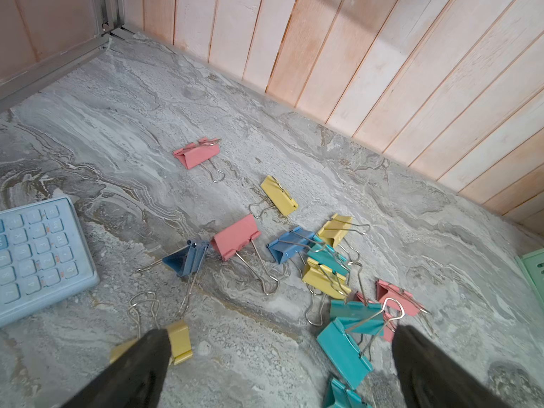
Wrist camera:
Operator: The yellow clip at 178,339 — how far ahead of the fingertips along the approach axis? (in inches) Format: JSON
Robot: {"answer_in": 2.1}
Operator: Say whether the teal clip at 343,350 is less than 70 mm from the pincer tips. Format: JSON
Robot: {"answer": false}
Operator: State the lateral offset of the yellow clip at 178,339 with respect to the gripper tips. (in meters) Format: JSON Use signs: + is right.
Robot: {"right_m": -0.076}
